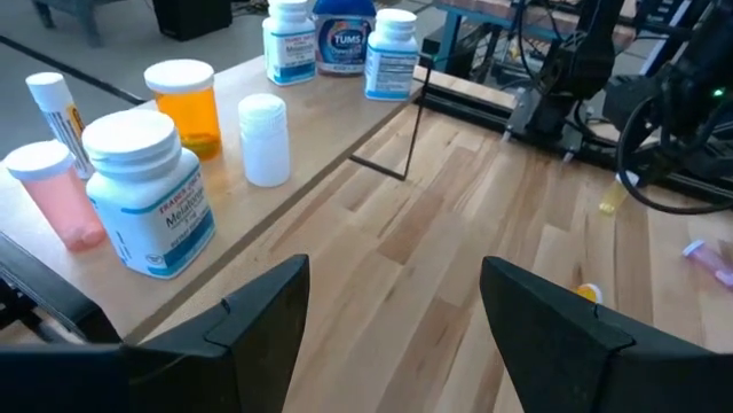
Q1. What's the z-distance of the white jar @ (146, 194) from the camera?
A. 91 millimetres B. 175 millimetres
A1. B

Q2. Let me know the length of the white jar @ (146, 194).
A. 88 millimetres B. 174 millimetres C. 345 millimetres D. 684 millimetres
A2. A

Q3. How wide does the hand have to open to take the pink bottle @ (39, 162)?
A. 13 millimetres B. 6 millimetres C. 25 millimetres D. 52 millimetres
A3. C

